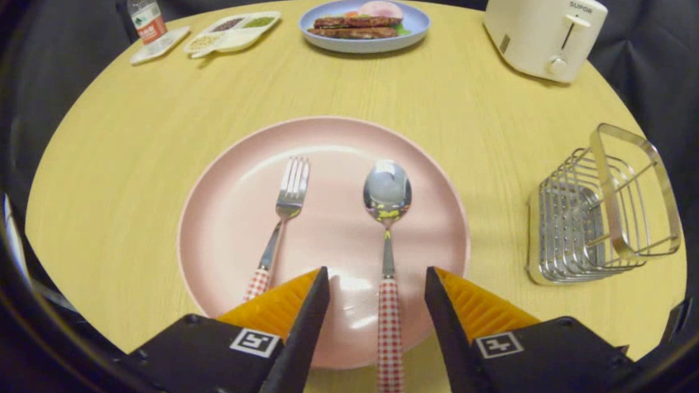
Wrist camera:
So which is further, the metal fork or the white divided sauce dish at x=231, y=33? Between the metal fork and the white divided sauce dish at x=231, y=33, the more distant from the lens is the white divided sauce dish.
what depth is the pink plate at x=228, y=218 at From the viewpoint of this photo, the pink plate at x=228, y=218 is 0.172 m away.
